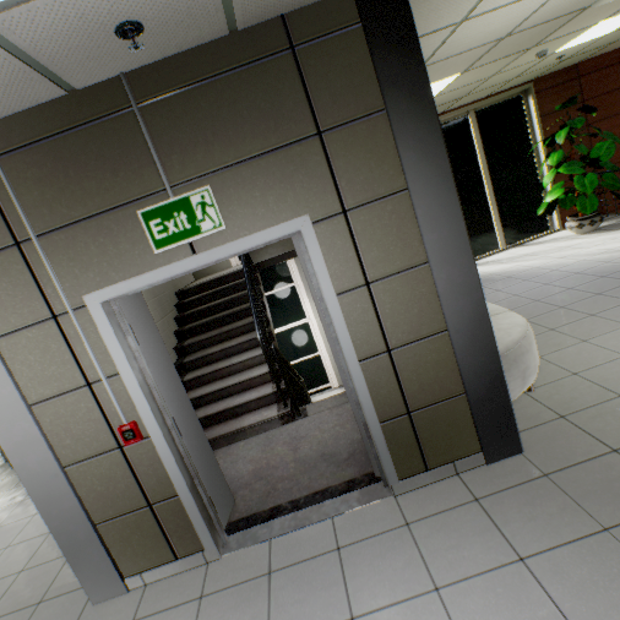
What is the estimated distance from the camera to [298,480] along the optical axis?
139 inches

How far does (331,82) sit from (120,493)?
10.2ft

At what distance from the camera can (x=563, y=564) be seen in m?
2.12

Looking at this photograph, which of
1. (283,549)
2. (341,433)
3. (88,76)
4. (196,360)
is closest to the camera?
(88,76)

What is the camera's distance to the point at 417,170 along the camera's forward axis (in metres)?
2.51

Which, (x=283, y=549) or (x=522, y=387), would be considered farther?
(x=522, y=387)

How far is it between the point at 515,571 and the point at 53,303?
10.4ft

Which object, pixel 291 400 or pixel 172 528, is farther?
pixel 291 400

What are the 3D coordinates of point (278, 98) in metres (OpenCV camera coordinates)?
(-0.19, -1.28, 2.38)

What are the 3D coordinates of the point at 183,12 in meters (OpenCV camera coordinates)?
(-0.63, -1.48, 1.94)

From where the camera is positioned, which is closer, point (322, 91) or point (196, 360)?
point (322, 91)

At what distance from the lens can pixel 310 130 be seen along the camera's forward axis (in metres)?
2.43

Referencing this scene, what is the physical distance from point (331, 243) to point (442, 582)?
6.89 feet

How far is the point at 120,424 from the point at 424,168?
8.73 ft

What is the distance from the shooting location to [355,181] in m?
2.52

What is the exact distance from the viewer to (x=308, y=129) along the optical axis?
7.98 feet

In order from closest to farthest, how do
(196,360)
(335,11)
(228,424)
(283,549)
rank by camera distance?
(335,11), (283,549), (228,424), (196,360)

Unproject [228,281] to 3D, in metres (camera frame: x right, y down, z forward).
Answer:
(-1.46, -0.51, 6.92)

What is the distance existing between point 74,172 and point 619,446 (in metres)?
3.99

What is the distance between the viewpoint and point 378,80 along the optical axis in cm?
240

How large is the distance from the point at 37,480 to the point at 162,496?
2.82 ft

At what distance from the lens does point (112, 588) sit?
290 centimetres

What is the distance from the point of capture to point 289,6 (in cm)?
224
